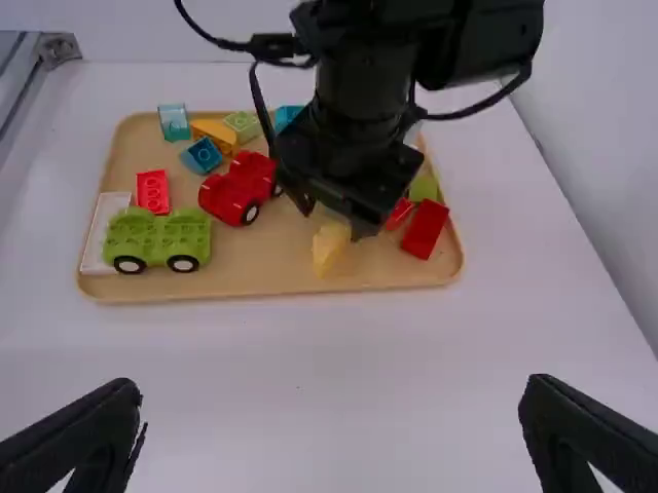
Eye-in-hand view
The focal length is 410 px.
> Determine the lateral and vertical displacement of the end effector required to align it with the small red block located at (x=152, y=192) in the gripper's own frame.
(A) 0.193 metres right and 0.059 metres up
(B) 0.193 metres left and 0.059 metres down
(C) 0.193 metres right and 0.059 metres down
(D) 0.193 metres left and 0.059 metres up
B
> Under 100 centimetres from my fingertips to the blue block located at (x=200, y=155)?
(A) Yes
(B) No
A
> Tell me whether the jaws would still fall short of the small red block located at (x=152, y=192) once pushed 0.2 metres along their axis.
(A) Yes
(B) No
A
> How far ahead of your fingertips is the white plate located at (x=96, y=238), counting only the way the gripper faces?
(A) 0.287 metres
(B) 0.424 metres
A
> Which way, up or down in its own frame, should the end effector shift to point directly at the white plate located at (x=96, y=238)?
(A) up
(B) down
B
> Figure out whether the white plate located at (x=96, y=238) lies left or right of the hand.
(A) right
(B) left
B
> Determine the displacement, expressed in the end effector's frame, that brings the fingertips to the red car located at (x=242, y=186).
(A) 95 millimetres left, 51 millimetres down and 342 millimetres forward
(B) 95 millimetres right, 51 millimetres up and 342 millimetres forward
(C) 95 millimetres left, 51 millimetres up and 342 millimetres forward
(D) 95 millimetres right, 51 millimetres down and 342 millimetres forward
A
